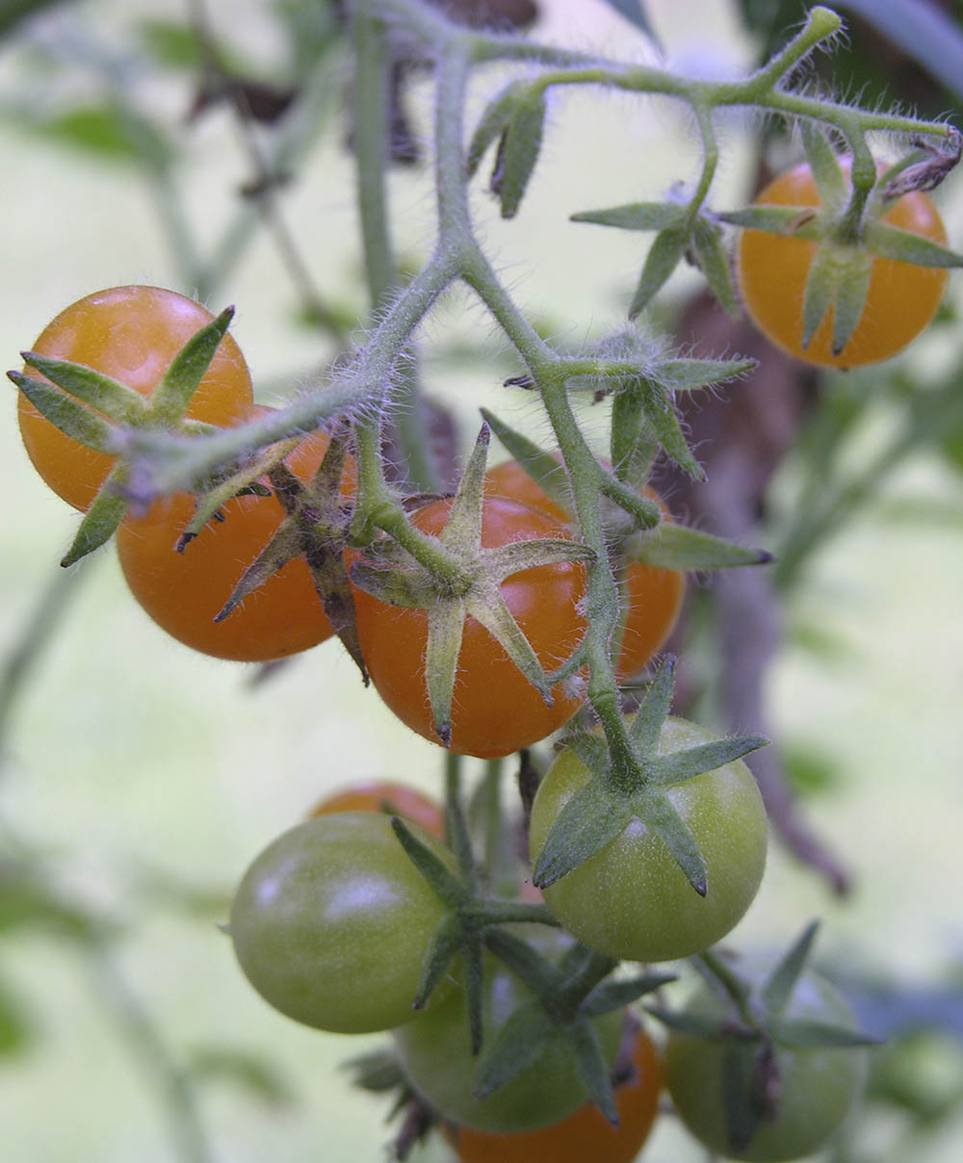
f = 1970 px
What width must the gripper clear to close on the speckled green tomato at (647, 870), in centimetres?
2.4 cm.
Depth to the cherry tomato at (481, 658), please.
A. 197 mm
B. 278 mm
A
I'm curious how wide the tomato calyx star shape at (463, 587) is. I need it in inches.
0.9 in.
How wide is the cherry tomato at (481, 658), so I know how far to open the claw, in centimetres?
2.5 cm.
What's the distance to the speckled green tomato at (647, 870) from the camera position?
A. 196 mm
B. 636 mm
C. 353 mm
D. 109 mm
A
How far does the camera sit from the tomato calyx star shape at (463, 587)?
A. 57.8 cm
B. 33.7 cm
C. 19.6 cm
C
